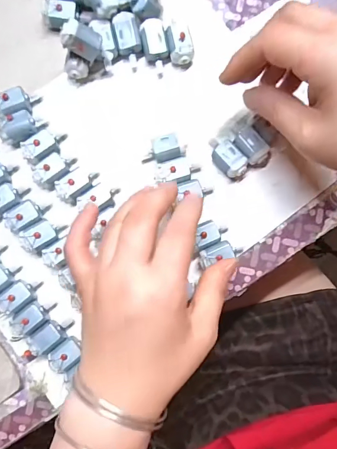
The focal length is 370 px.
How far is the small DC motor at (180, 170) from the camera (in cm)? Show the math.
Endpoints: (154, 177), (198, 165)
True size ≈ 3.7 cm
Size in the image = √((198 - 154)² + (177 - 165)²) = 46 px
Distance = focal length · true size / size in the image = 370 · 3.7 / 46 = 29.8 cm
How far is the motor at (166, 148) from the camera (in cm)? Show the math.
Endpoints: (142, 161), (185, 148)
True size ≈ 3.6 cm
Size in the image = √((185 - 142)² + (161 - 148)²) = 45 px
Distance = focal length · true size / size in the image = 370 · 3.6 / 45 = 29.6 cm
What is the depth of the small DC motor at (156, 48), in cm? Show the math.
Endpoints: (150, 18), (161, 77)
True size ≈ 4.8 cm
Size in the image = √((161 - 150)² + (77 - 18)²) = 60 px
Distance = focal length · true size / size in the image = 370 · 4.8 / 60 = 29.6 cm
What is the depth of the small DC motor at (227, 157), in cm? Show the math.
Endpoints: (216, 143), (245, 174)
True size ≈ 3.4 cm
Size in the image = √((245 - 216)² + (174 - 143)²) = 42 px
Distance = focal length · true size / size in the image = 370 · 3.4 / 42 = 30.0 cm
